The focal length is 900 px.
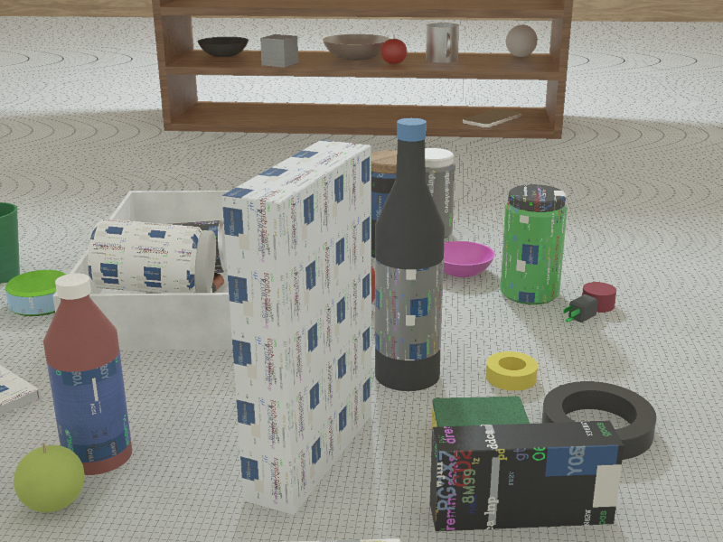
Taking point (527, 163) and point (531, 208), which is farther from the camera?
point (527, 163)

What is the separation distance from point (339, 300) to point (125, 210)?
670mm

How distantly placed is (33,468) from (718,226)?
3.792 feet

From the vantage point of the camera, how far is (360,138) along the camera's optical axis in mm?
2022

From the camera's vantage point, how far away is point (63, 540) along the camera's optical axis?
0.79m

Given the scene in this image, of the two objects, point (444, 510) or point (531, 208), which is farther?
point (531, 208)

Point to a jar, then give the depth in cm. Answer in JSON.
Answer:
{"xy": [151, 257], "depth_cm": 110.4}

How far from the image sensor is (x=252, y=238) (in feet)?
2.37

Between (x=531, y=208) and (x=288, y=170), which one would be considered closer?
(x=288, y=170)

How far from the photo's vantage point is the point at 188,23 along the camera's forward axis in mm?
2195

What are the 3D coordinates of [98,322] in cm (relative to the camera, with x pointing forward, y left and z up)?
(83.6, 24.5, -4.8)

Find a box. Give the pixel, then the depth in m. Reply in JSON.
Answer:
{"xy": [524, 475], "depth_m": 0.776}

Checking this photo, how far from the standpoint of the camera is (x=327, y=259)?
79.8 cm

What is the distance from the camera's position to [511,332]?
1.15m

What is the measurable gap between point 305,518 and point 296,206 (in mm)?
290

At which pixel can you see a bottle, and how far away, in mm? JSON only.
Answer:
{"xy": [87, 379], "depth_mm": 834}

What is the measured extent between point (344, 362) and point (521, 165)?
41.38 inches

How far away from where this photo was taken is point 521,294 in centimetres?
121.4

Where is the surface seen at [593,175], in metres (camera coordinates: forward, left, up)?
(1.757, -0.454, 0.187)

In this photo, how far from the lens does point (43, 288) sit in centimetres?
119.5
